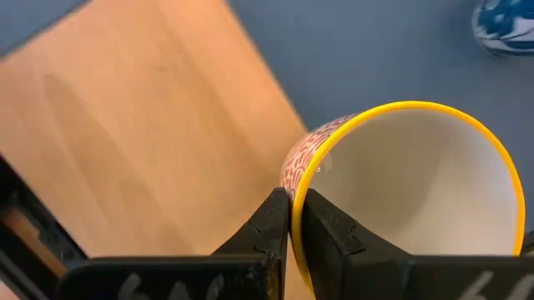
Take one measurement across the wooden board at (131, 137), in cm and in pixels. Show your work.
Actual size: about 19.8 cm
Edges: (40, 198), (259, 54)
Size in the image = sqrt((259 - 40)^2 + (198 - 54)^2) = 262 px
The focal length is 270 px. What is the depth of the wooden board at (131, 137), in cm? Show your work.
Distance from the camera = focal length * actual size / size in the image = 270 * 19.8 / 262 = 20.4 cm
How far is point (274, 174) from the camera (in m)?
0.217
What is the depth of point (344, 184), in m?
0.156
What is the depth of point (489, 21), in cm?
23.0
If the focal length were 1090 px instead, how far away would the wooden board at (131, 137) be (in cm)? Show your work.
Distance from the camera = focal length * actual size / size in the image = 1090 * 19.8 / 262 = 82.4 cm
